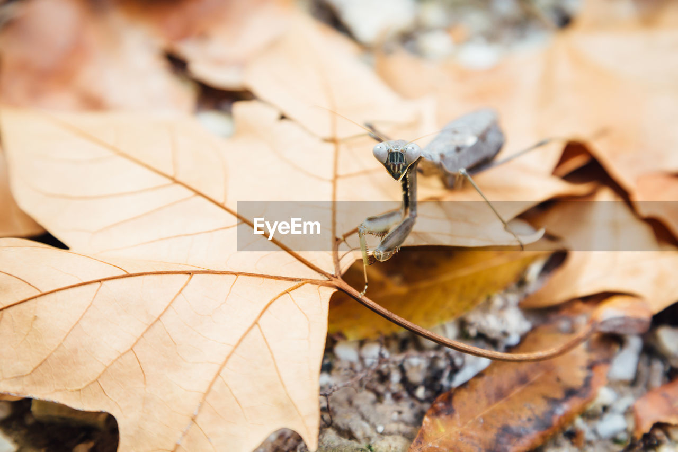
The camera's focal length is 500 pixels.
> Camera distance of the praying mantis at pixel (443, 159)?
7.6 centimetres.
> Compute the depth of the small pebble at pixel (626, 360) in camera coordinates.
7.3 centimetres.
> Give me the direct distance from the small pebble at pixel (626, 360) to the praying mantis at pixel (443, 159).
4.0 centimetres.
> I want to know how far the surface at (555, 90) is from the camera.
9.6 centimetres.
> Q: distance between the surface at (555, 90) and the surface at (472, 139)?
2.9 centimetres.
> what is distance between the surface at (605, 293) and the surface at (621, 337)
0.7 centimetres.
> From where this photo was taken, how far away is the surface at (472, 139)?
7.9 centimetres.
